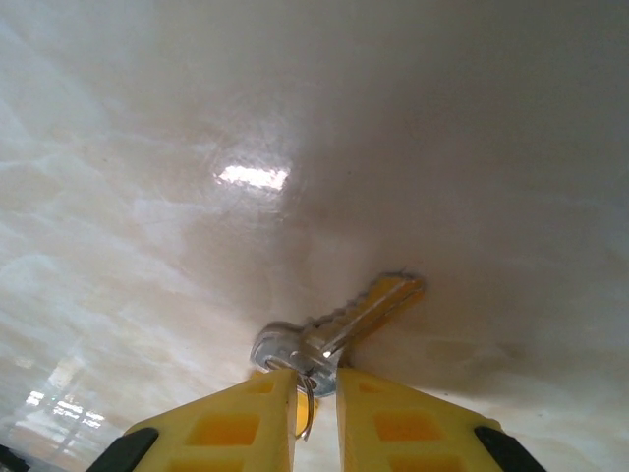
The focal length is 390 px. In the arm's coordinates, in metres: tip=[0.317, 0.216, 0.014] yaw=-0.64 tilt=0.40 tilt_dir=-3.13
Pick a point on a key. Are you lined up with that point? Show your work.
Key: at (339, 329)
Where the gripper would land: (321, 375)
Error right in the picture ~ 0.005 m
Error up in the picture ~ 0.019 m
Picture right, in the arm's axes = (cos(yaw), sin(yaw)) = (cos(-0.64), sin(-0.64)) = (0.802, -0.597)
Picture up, in the arm's axes = (-sin(yaw), cos(yaw)) = (0.597, 0.802)
Move = error right * picture right + error up * picture up = 0.005 * (0.802, -0.597) + 0.019 * (0.597, 0.802) = (0.015, 0.012) m
New position = tip + move = (0.317, 0.216) + (0.015, 0.012) = (0.332, 0.228) m
Distance to move = sqrt(0.015**2 + 0.012**2) = 0.019 m
Lined up (within 0.02 m)? 0.019 < 0.02, so yes
